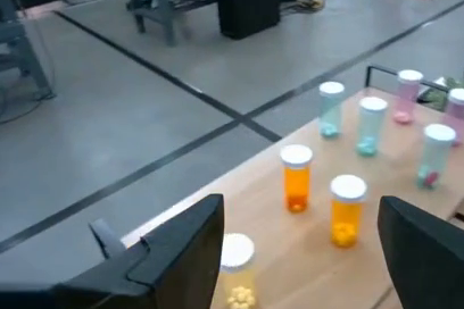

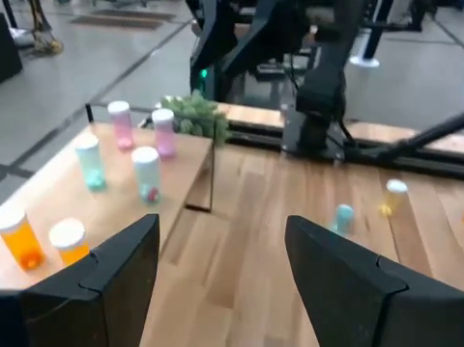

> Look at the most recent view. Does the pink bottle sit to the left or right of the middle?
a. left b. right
a.
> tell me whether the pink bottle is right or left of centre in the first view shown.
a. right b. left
a.
